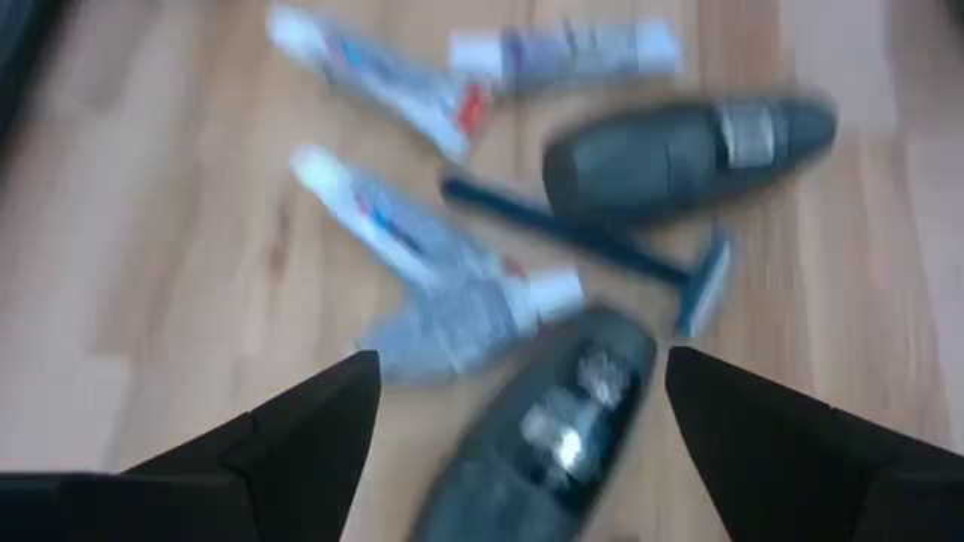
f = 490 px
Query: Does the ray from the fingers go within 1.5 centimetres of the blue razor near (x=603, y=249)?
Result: No.
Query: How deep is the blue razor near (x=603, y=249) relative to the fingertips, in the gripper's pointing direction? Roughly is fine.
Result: 9 centimetres.
